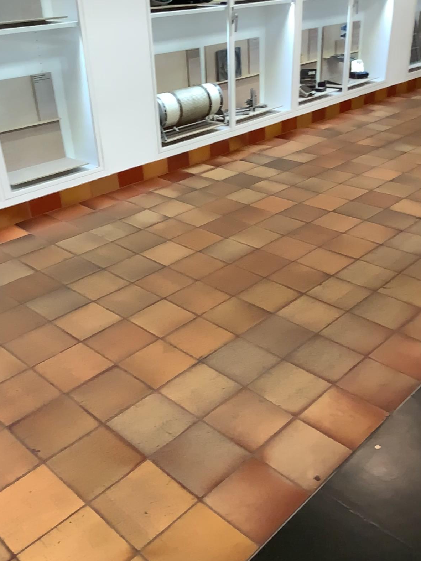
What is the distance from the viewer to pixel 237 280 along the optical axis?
300 centimetres

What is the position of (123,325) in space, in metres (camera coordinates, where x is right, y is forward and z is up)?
(-0.41, 2.66, -0.21)

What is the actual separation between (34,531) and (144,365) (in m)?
0.84

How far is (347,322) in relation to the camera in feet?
8.58

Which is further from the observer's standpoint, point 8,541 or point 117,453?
point 117,453

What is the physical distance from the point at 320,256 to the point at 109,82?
200 cm

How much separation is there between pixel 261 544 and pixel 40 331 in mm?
1485

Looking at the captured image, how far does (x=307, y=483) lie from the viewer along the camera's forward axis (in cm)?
181

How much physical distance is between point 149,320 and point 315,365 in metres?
0.82

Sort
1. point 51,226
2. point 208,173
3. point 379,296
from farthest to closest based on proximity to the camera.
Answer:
point 208,173
point 51,226
point 379,296

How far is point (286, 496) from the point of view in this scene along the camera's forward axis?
177 cm

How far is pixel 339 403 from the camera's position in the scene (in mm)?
2147

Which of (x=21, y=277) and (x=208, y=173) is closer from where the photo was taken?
(x=21, y=277)

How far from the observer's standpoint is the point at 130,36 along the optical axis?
160 inches

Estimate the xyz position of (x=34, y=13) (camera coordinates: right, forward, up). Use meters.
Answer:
(-1.17, 3.83, 1.78)

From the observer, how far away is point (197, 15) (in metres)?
4.63

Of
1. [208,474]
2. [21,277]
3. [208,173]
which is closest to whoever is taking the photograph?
[208,474]

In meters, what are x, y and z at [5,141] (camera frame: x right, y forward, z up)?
(-1.43, 4.00, 0.97)

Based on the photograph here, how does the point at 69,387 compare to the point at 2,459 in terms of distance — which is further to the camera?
the point at 69,387

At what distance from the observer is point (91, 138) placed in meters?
4.08

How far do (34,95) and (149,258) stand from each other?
1.71 meters

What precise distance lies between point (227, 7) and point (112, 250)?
2531 mm

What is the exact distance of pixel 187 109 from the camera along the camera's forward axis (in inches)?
187
